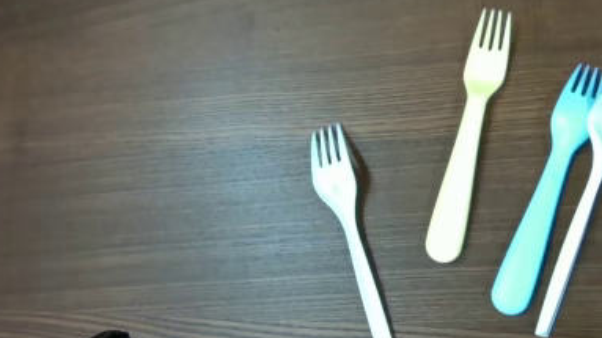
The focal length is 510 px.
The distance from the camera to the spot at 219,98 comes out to 39 centimetres.
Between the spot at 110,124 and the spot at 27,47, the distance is 12 centimetres.
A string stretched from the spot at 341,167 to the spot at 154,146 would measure 15 centimetres.
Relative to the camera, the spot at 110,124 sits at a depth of 42 centimetres.
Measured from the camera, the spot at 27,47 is 47 centimetres away.
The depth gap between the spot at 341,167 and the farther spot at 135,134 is 8 centimetres.
